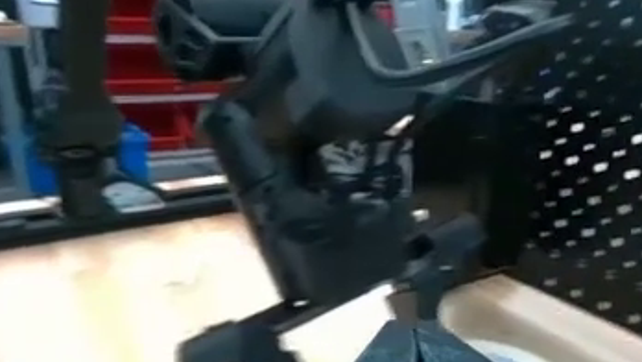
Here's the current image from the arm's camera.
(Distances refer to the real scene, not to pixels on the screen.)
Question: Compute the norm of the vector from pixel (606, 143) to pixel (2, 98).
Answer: 94.6 inches

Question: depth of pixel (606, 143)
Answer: 16.8 inches

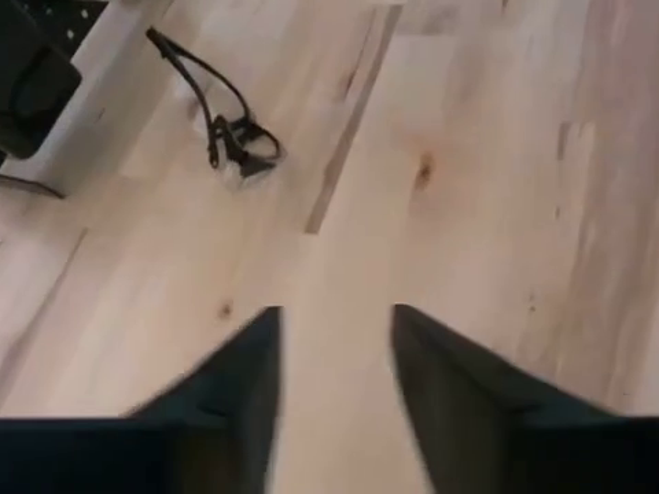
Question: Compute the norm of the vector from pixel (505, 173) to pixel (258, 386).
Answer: 8.6 inches

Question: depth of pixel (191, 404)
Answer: 2.4 inches

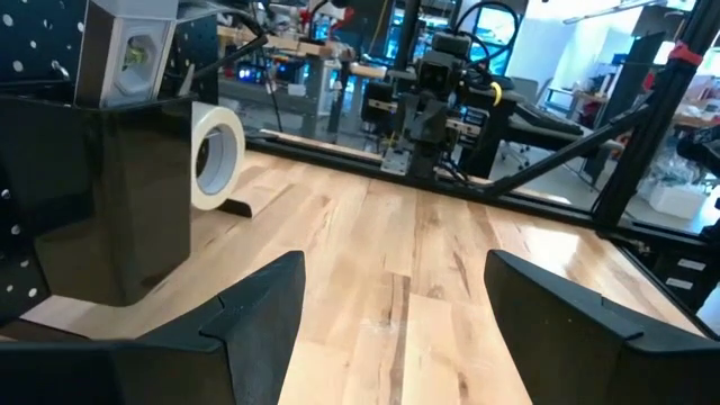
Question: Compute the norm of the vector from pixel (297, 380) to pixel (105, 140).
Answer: 8.1 inches

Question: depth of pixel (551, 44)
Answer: 164.8 inches

